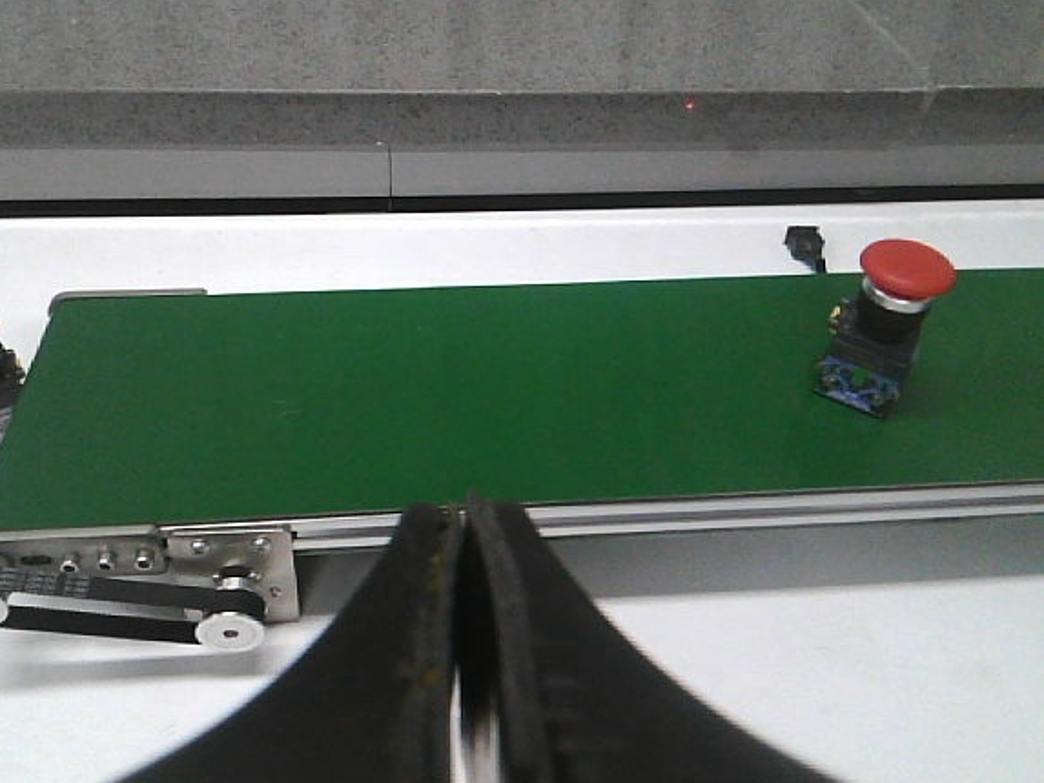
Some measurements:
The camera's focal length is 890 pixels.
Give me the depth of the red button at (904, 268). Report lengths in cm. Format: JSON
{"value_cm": 39.4}
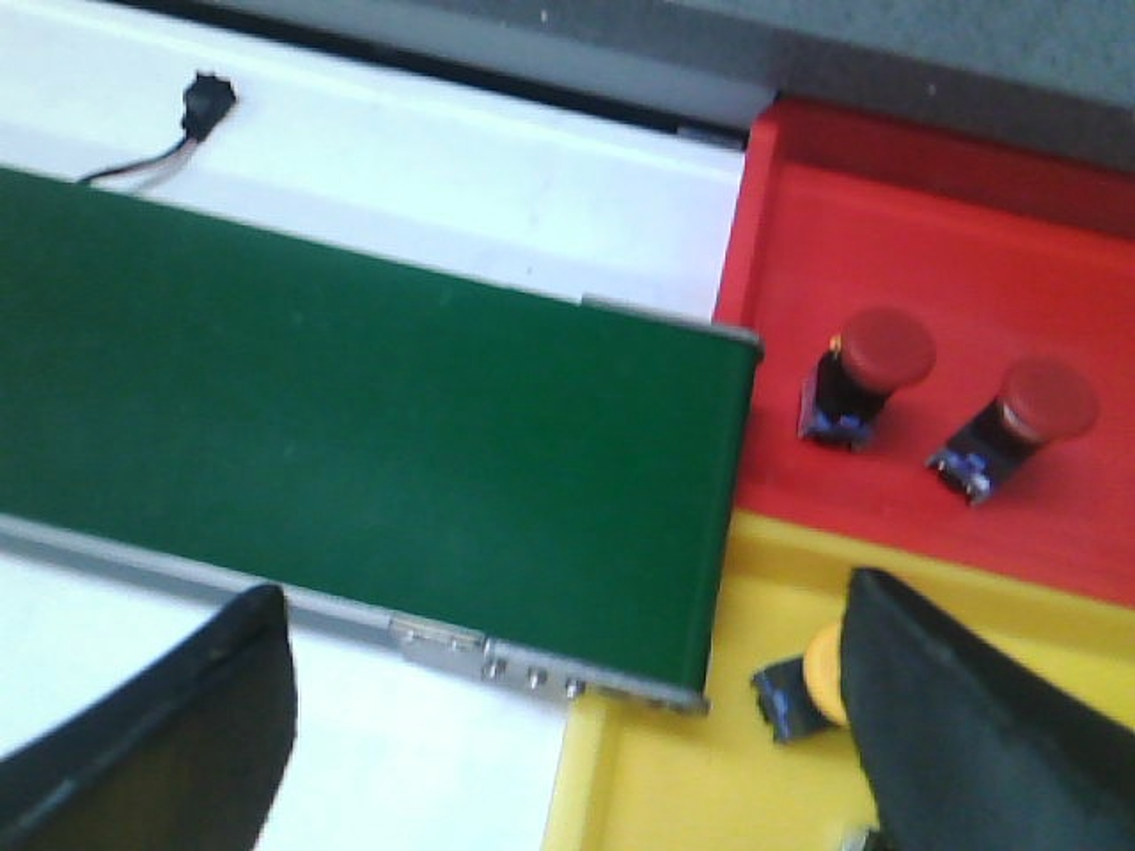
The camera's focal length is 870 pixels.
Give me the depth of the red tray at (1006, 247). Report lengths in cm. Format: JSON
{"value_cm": 48.1}
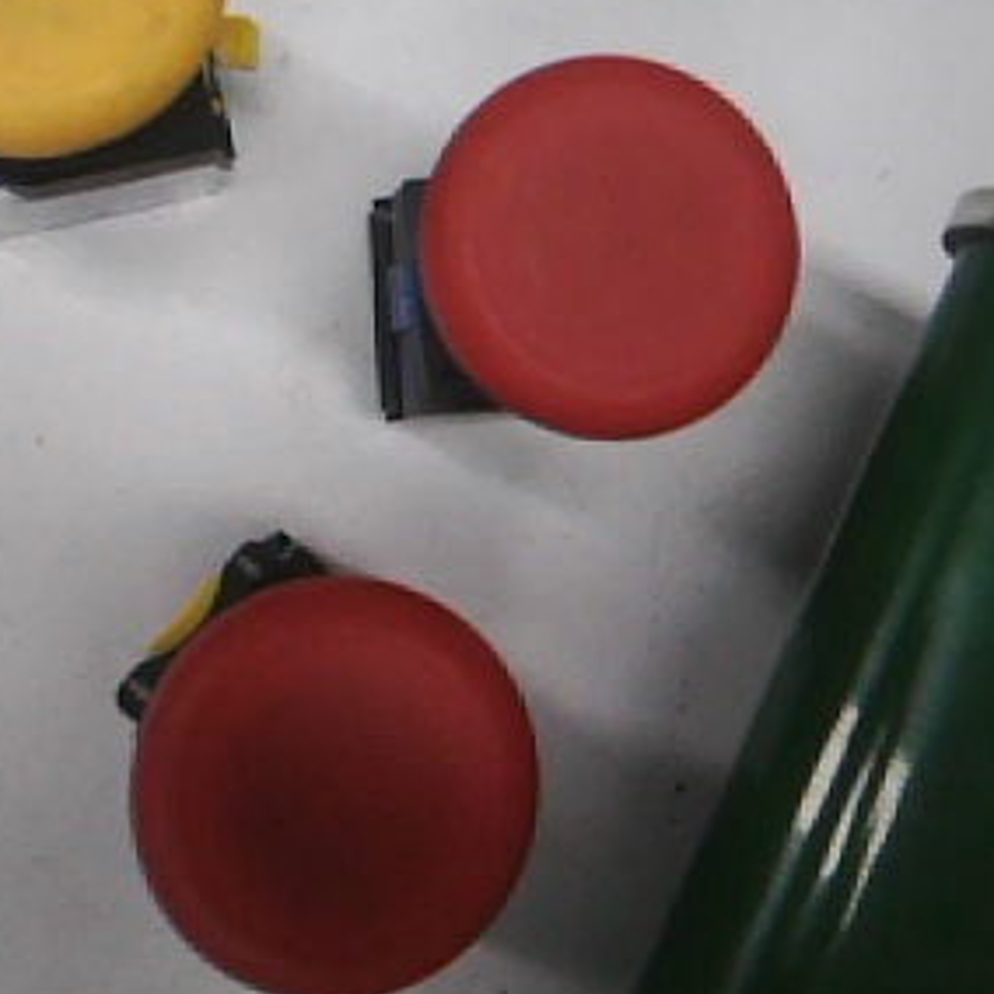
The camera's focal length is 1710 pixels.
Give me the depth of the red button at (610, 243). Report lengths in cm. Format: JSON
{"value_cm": 17.4}
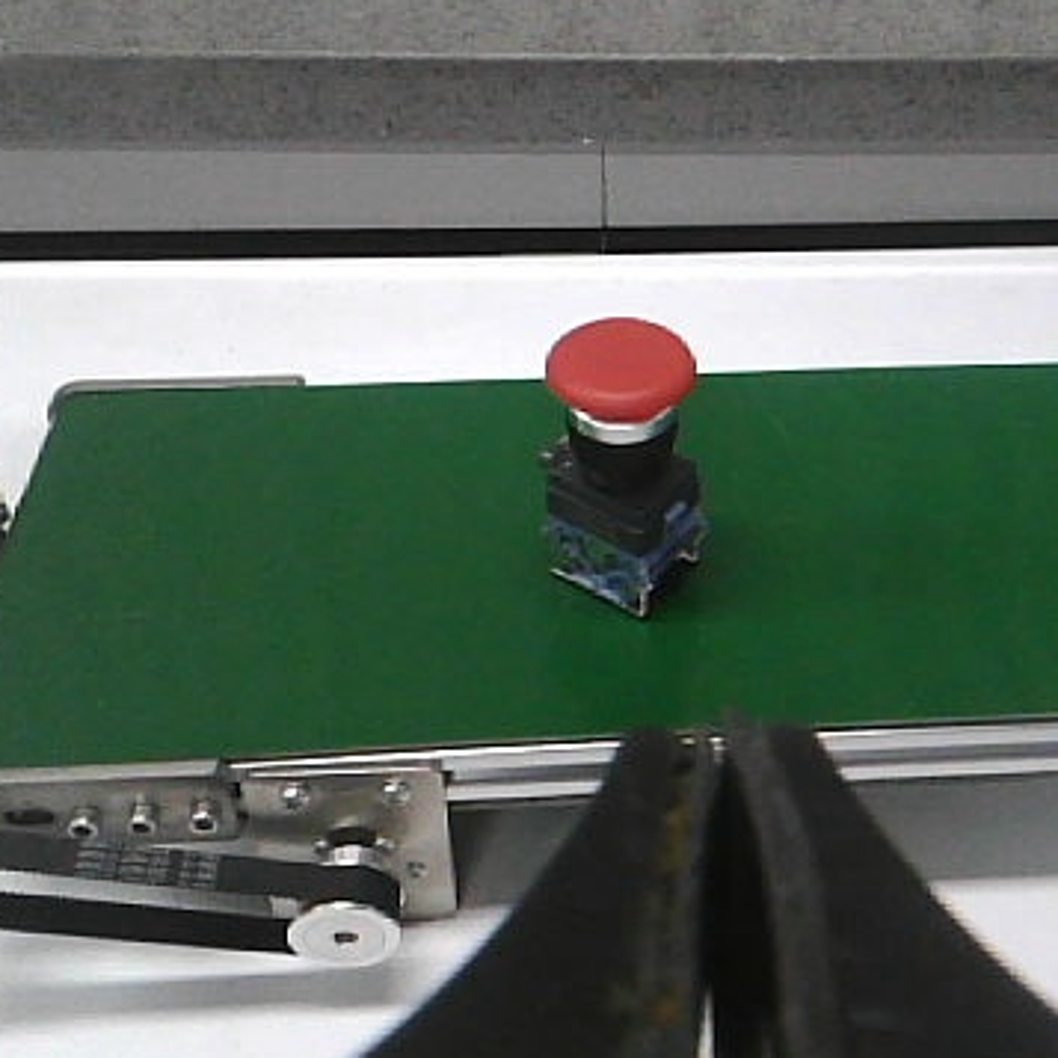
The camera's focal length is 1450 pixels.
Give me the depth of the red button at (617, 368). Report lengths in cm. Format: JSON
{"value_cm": 35.9}
